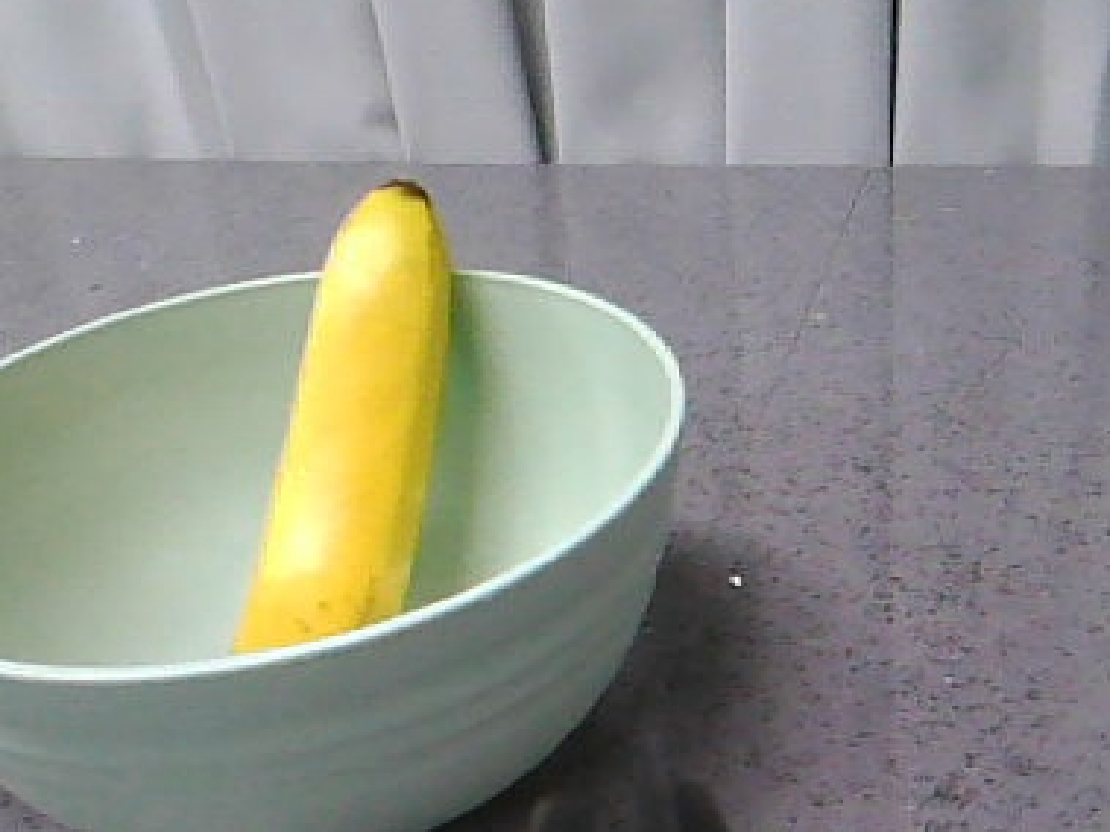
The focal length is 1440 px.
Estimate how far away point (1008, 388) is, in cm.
53.7
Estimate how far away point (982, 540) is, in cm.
45.1
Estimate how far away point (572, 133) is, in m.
0.817
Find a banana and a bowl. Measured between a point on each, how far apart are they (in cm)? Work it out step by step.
Banana: pixel (332, 572), depth ≈ 36.8 cm
Bowl: pixel (45, 543), depth ≈ 39.4 cm
Offset across the image ≈ 8.3 cm
Depth offset = 39.4 - 36.8 = 2.6 cm
Distance = √(offset across the image² + depth offset²) = √(8.3² + 2.6²) = 8.7 cm
